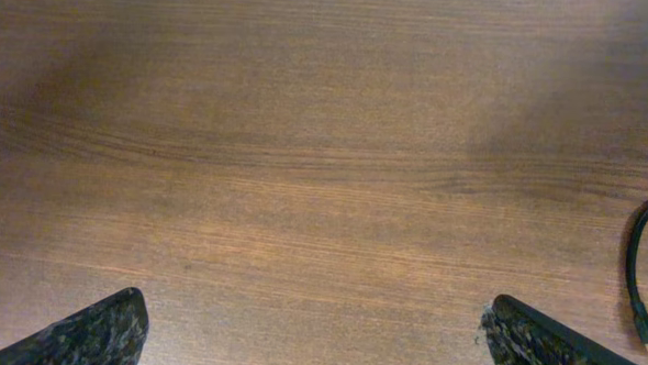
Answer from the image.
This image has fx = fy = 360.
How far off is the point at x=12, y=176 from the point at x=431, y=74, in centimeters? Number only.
43.7
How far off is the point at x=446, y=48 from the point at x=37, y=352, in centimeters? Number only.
38.6
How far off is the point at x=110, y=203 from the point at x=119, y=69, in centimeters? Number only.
15.9
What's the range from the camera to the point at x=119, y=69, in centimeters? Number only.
39.7
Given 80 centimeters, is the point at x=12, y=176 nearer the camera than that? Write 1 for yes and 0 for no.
1
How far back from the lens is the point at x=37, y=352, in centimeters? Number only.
6.0
